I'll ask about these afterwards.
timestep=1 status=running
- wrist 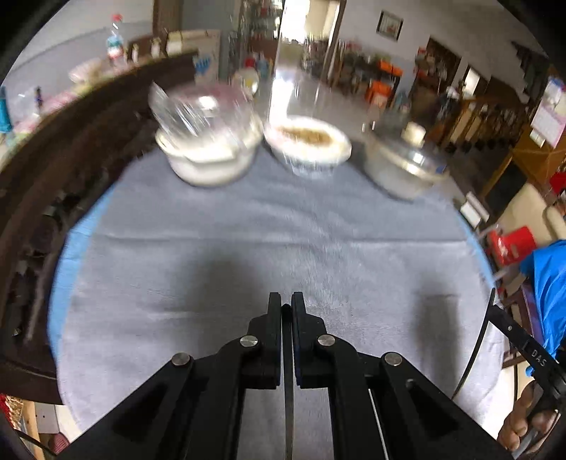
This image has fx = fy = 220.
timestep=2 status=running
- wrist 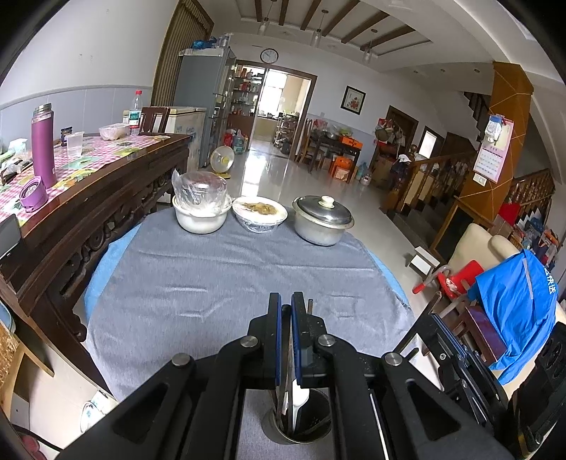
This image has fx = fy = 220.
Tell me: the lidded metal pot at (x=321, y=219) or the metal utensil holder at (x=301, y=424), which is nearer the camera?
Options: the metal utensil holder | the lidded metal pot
the metal utensil holder
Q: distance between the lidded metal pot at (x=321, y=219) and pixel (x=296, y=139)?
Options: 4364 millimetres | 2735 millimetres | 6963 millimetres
4364 millimetres
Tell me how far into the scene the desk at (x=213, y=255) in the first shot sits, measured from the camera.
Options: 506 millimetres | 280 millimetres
280 millimetres
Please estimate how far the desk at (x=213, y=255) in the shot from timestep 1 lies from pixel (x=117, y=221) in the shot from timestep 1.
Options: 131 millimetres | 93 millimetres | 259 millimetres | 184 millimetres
184 millimetres
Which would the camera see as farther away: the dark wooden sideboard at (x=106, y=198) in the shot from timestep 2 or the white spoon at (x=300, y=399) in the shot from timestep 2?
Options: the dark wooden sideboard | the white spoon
the dark wooden sideboard
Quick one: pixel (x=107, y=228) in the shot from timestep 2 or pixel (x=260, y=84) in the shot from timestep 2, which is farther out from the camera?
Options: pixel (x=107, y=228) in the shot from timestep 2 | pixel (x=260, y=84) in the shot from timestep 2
pixel (x=260, y=84) in the shot from timestep 2
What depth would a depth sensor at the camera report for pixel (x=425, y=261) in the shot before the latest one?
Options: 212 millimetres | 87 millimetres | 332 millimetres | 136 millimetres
332 millimetres
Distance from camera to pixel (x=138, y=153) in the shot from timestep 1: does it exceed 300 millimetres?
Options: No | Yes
Yes
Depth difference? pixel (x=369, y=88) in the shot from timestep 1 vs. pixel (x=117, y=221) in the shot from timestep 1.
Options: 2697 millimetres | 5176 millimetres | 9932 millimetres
2697 millimetres
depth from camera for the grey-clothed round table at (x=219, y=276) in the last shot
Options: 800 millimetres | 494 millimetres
494 millimetres
